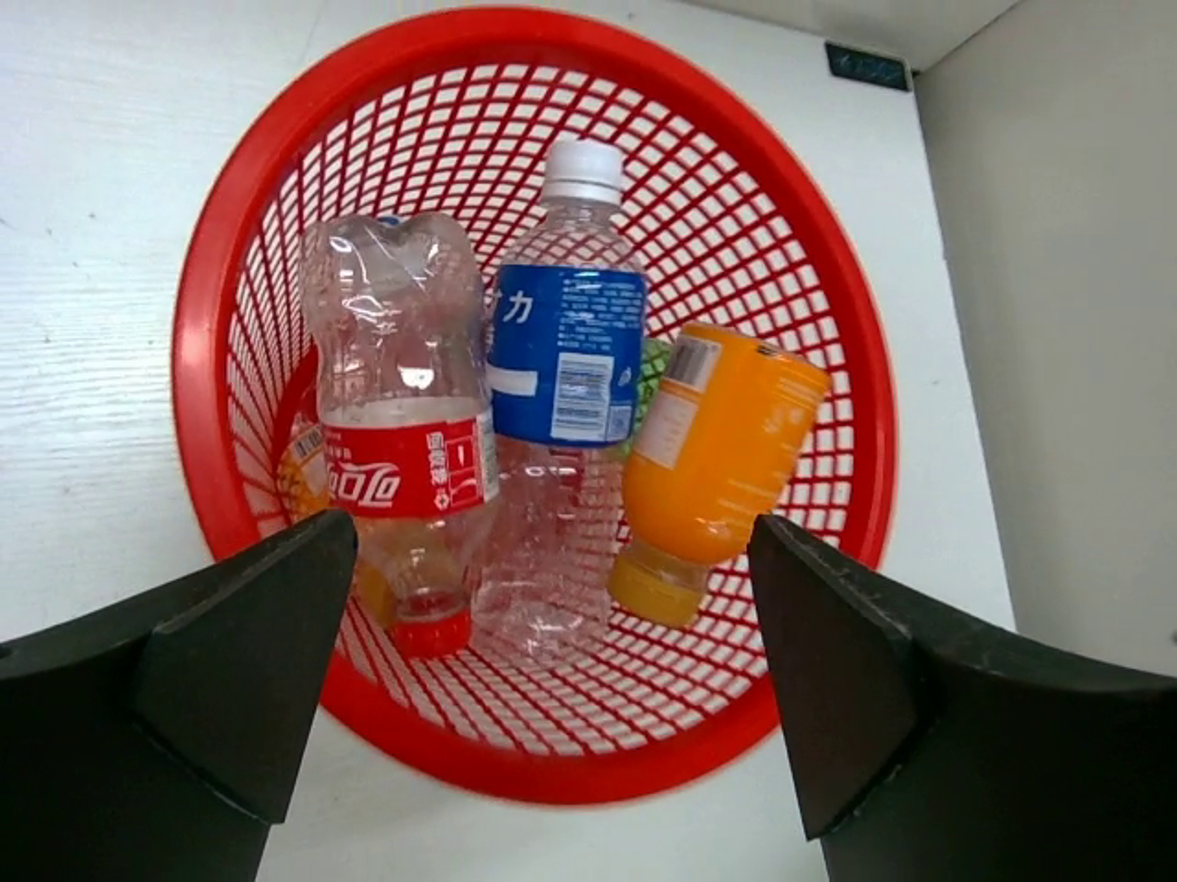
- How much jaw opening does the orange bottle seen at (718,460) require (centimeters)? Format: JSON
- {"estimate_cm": 5.9}
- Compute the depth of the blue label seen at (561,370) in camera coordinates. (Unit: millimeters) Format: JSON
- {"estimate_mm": 269}
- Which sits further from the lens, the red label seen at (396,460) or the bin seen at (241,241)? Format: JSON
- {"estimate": "red label"}
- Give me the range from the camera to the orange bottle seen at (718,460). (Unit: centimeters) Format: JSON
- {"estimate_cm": 27.4}
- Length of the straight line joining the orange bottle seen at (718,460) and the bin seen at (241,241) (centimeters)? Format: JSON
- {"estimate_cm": 17.6}
